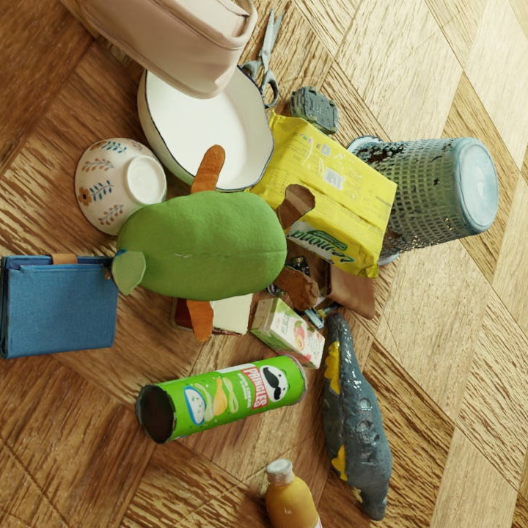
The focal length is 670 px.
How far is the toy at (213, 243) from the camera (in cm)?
76.0
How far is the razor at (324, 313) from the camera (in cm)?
102.0
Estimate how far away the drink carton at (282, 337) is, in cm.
95.6
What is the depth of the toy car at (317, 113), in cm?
104.1
